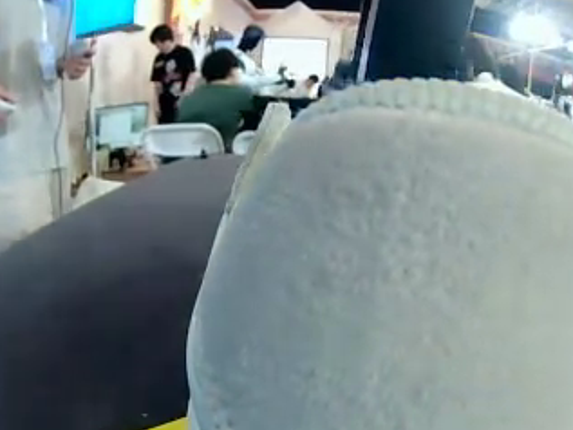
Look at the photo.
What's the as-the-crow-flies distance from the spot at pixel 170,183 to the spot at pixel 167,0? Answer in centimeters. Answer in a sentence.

The straight-line distance between the spot at pixel 170,183 and the spot at pixel 167,0 is 455.5 centimeters.

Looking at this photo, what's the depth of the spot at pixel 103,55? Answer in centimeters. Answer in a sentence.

The spot at pixel 103,55 appears at a camera distance of 316.6 centimeters.

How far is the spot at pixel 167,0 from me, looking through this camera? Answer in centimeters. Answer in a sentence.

The camera is separated from the spot at pixel 167,0 by 404.6 centimeters.

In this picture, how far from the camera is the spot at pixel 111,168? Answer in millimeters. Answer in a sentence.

Looking through the camera, the spot at pixel 111,168 is about 2824 millimeters away.

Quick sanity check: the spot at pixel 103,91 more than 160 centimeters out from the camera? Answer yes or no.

Yes

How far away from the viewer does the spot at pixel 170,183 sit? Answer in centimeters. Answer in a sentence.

In this image, the depth of the spot at pixel 170,183 is roughly 59.2 centimeters.

